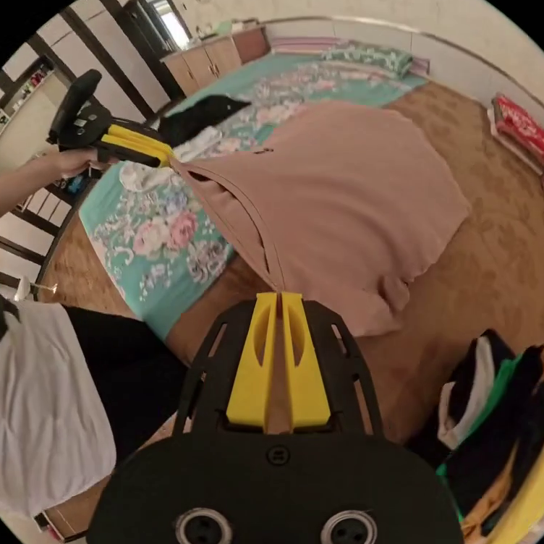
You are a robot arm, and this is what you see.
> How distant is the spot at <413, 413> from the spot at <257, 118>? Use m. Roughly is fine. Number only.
1.23
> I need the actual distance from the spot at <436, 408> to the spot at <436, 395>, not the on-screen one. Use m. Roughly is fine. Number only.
0.04
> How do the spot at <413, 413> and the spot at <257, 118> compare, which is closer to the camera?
spot at <413, 413>
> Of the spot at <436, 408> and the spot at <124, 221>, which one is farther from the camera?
spot at <124, 221>
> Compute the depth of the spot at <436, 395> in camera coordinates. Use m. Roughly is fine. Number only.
0.37
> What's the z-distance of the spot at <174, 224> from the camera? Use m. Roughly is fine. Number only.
0.66
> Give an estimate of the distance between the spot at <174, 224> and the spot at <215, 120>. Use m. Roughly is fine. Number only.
0.65
